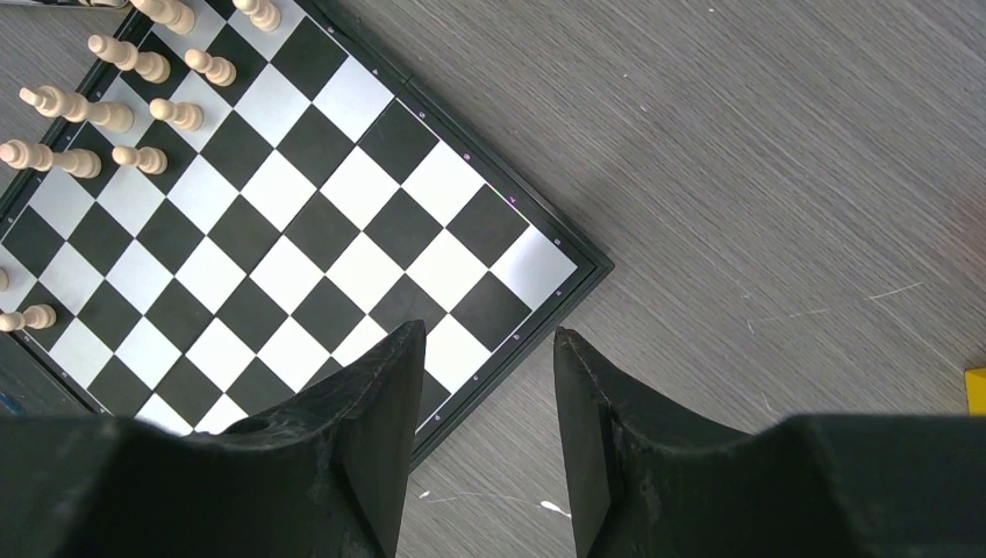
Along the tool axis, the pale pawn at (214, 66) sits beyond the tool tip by 19.3 centimeters.
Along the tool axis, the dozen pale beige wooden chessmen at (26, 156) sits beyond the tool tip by 14.3 centimeters.
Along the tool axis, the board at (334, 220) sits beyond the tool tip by 13.6 centimeters.
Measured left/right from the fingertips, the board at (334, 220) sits 9.4 centimeters to the left.
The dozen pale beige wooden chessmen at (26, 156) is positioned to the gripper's left.
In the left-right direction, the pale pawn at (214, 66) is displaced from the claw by 15.9 centimeters to the left.
